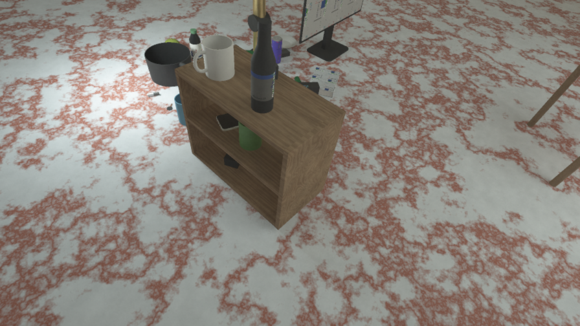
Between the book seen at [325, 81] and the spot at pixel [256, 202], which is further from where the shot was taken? the book seen at [325, 81]
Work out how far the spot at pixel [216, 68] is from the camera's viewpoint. 0.86 m
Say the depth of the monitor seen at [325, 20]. 1.60 m
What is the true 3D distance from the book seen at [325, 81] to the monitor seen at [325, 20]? 0.34 m
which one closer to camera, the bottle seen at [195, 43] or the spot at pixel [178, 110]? the spot at pixel [178, 110]
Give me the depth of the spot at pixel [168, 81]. 1.42 m
